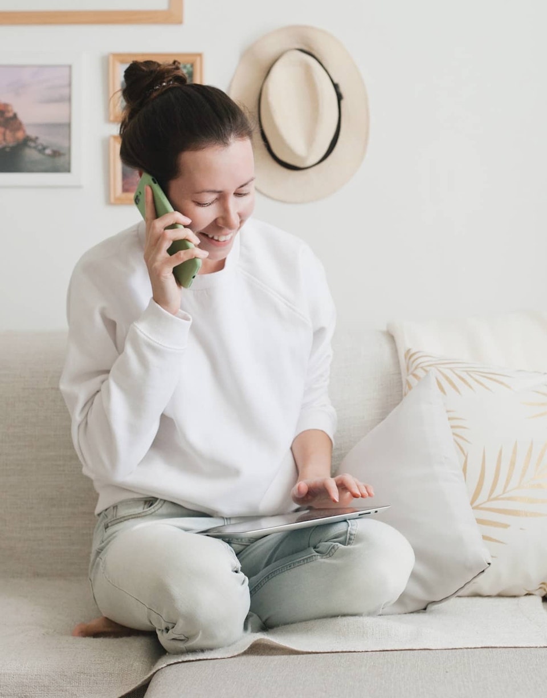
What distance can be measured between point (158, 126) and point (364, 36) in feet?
3.57

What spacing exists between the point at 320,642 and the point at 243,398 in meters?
0.43

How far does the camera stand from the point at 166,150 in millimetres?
1254

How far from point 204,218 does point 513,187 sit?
1208 mm

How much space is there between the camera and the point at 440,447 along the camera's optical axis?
1.43m

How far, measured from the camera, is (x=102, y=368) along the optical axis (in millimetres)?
1340

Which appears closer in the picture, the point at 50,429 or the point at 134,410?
the point at 134,410

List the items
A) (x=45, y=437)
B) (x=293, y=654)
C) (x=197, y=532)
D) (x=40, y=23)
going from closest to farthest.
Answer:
(x=293, y=654) → (x=197, y=532) → (x=45, y=437) → (x=40, y=23)

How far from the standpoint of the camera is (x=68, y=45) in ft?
6.97

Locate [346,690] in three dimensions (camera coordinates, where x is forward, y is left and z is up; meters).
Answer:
(0.94, -0.09, -0.41)

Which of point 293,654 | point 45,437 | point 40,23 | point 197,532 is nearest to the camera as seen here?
point 293,654

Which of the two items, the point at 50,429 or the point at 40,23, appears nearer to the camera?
the point at 50,429

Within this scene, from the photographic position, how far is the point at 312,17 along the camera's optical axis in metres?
2.12

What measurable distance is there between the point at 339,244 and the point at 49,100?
2.88ft

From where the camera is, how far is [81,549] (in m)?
1.59

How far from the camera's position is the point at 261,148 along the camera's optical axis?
213 cm

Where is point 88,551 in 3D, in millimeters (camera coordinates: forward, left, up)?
(1586, 372, -407)

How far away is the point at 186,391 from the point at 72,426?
196mm

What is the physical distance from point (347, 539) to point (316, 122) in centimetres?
126

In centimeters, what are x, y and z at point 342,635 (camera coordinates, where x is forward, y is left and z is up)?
(114, -10, -41)

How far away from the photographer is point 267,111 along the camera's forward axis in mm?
2100

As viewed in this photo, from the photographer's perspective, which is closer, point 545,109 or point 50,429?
point 50,429

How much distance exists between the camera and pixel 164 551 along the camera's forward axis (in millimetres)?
1151
